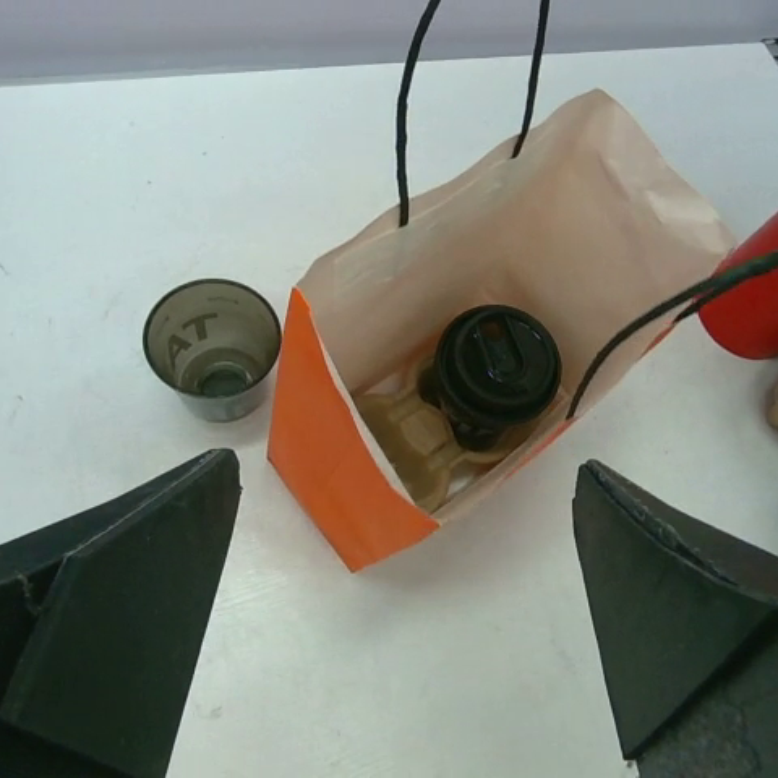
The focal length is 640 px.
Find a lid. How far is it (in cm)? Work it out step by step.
Pixel: (498, 360)
Edge pixels: (436, 365), (559, 365)
Apparent size = 559 − 436 = 123 px
Physical size ≈ 8.4 cm
Depth = focal length × physical size / apparent size = 640 × 8.4 / 123 = 43.7 cm
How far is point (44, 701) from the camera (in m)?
0.076
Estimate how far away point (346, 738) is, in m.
0.432
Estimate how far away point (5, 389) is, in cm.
47.0
